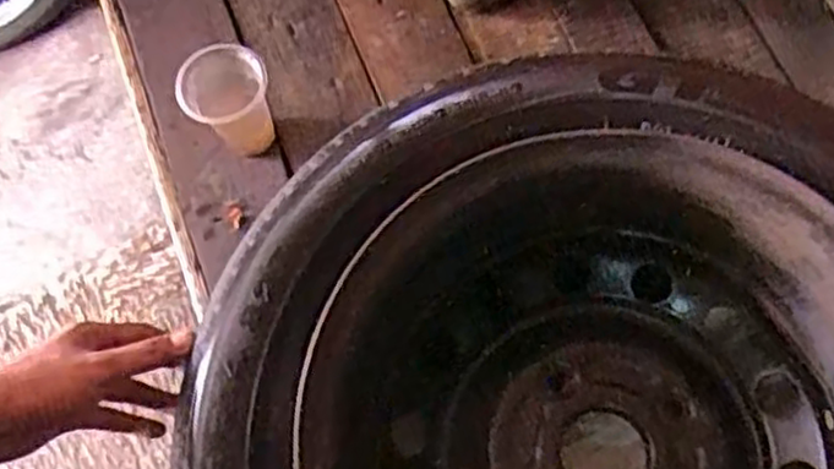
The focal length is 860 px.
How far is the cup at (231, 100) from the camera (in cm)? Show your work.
Opposite edges: (237, 43), (237, 155)
True span ≈ 9.6 cm
Span in pixels = 155 - 43 = 112 px
Depth = focal length * true span / span in pixels = 860 * 9.6 / 112 = 73.7 cm
